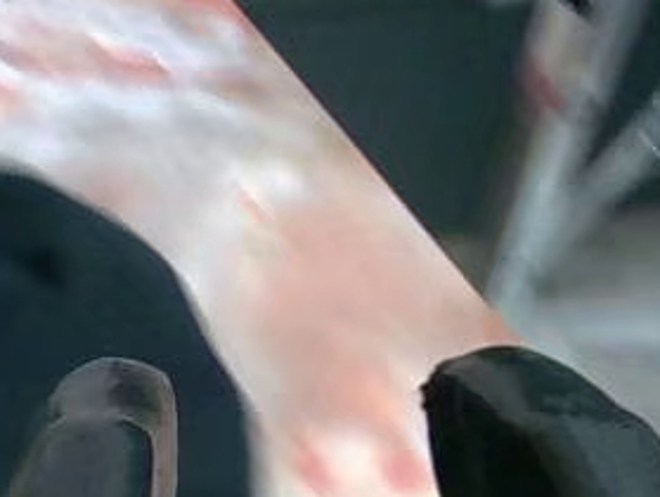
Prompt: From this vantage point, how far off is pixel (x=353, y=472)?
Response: From the lens, pixel (x=353, y=472) is about 23.1 cm away.

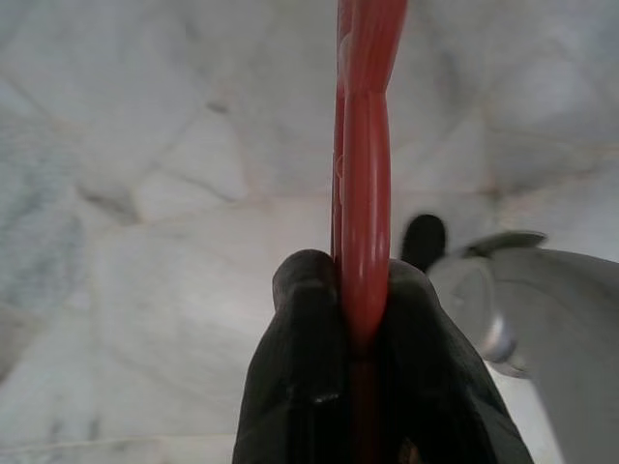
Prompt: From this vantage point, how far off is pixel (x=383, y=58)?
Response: From the lens, pixel (x=383, y=58) is about 6.4 cm away.

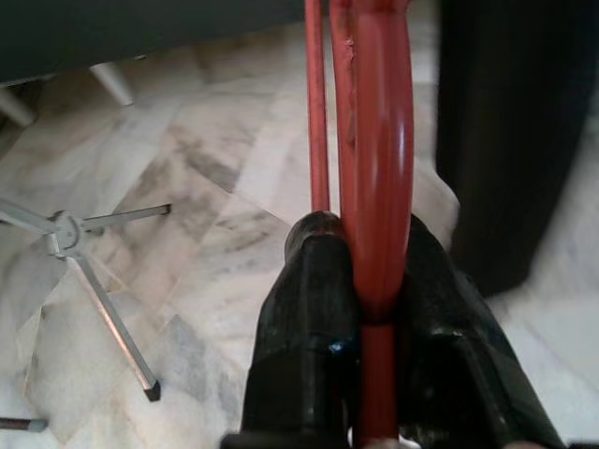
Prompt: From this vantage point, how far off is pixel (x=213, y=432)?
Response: From the lens, pixel (x=213, y=432) is about 72.9 cm away.

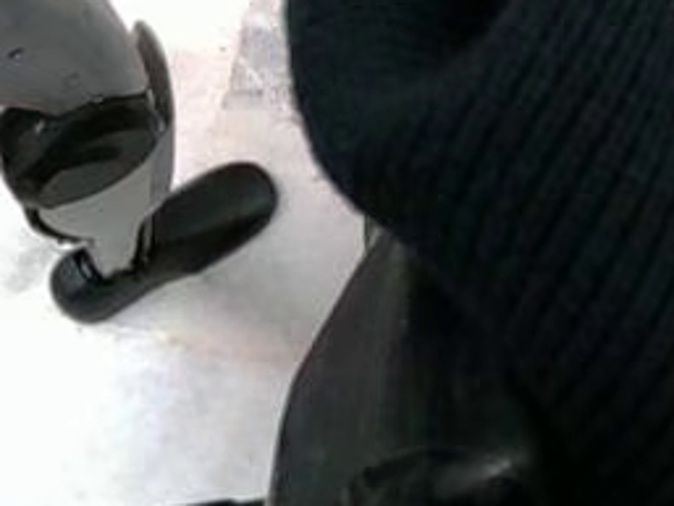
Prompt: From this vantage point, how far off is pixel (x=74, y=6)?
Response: From the lens, pixel (x=74, y=6) is about 44.7 cm away.

